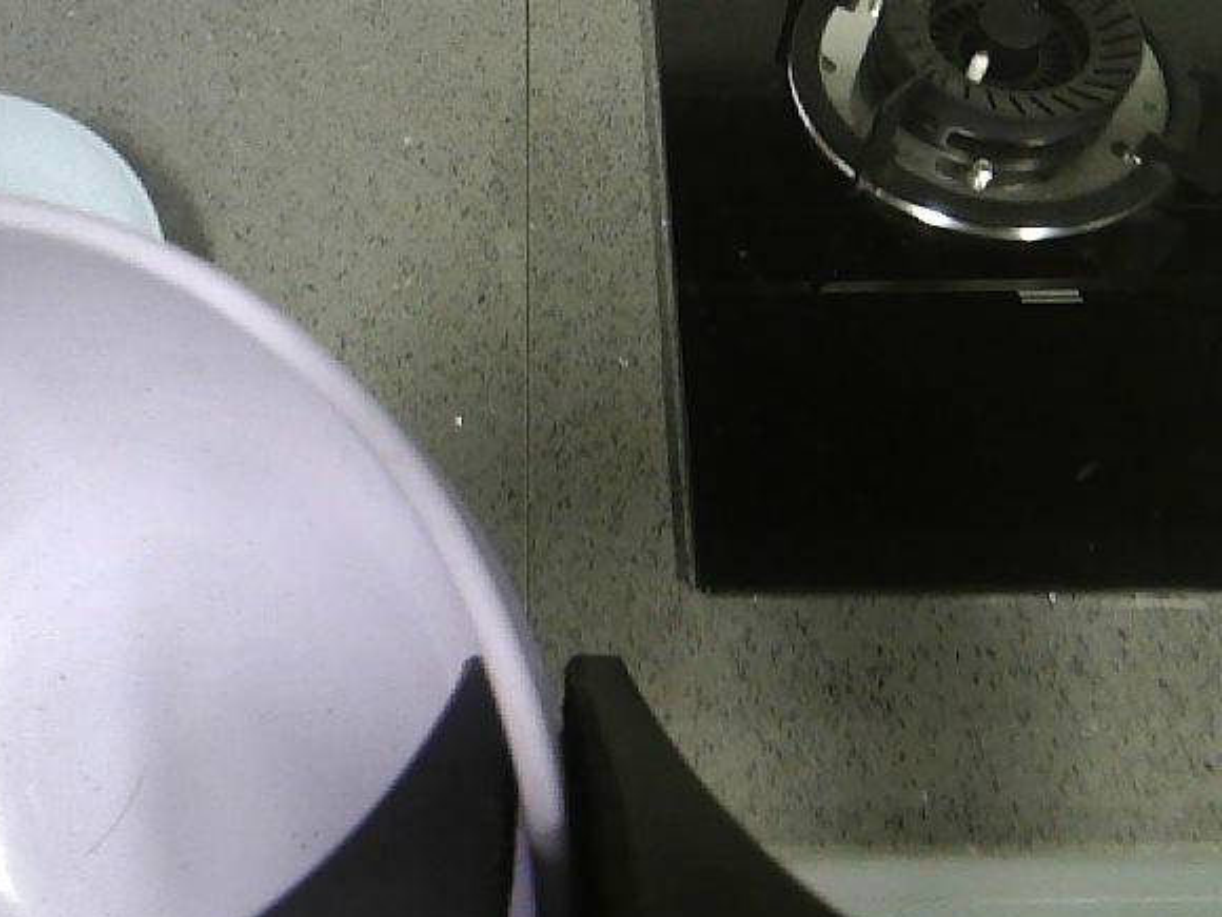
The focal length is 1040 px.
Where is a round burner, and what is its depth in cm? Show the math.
Pixel: (989, 95)
Edge pixels: (801, 121), (1189, 121)
Size in the image = 1189 - 801 = 388 px
True size ≈ 16.8 cm
Distance = focal length * true size / size in the image = 1040 * 16.8 / 388 = 45.0 cm
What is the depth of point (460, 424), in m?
0.403
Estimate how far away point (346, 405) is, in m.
0.112
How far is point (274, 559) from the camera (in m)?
0.141
